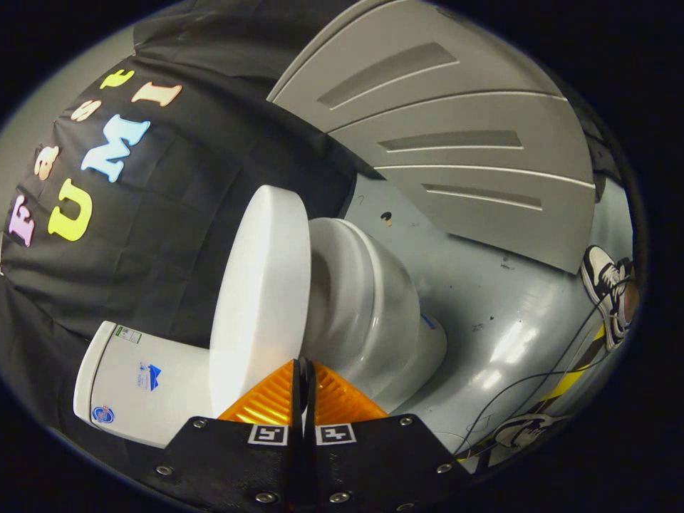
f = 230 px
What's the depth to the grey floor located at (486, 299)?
The grey floor located at (486, 299) sits about 432 millimetres away.
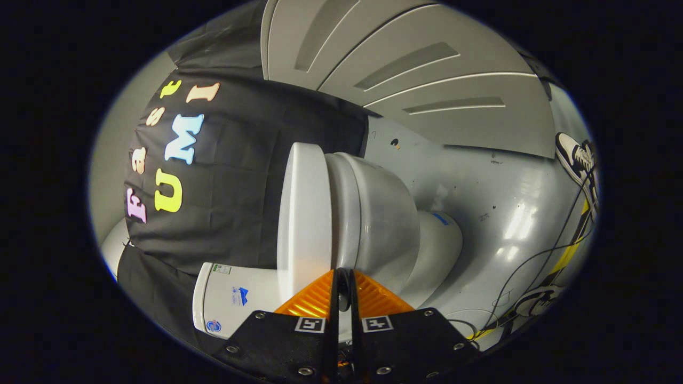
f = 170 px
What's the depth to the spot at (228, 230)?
The spot at (228, 230) sits about 888 millimetres away.
